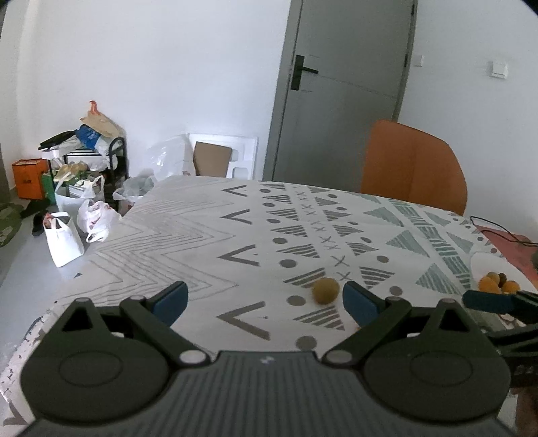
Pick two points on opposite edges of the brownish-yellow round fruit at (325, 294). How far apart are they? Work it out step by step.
Real size ≈ 2.7 cm
Opposite edges: (325, 277), (325, 305)
Size in the image = 305 - 277 = 28 px
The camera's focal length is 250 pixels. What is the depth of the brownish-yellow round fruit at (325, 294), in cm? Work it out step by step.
Distance = focal length * real size / size in the image = 250 * 2.7 / 28 = 24.1 cm
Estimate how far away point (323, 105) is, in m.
1.455
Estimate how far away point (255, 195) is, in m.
0.407
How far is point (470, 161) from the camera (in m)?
0.882
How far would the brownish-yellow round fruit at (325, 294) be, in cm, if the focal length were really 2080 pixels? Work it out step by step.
Distance = focal length * real size / size in the image = 2080 * 2.7 / 28 = 200.6 cm
